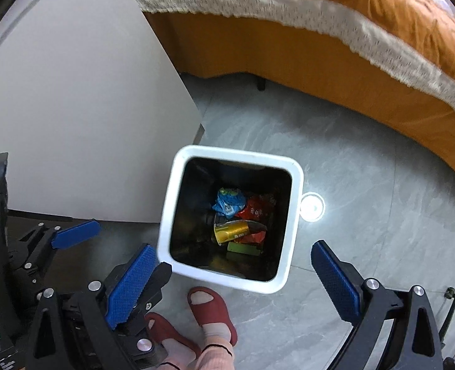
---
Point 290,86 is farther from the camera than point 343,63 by 187 millimetres.
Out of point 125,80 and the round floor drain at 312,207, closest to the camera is point 125,80.
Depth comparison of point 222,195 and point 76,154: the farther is point 222,195.
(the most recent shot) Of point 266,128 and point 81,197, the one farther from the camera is point 266,128.
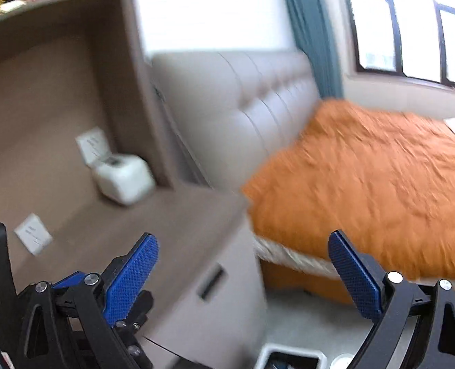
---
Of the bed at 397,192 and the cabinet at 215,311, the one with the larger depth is the bed.
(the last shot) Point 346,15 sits 1363 millimetres from the camera.
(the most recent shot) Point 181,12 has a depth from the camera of 677 millimetres.
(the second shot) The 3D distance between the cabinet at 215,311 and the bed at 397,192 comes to 819 millimetres.
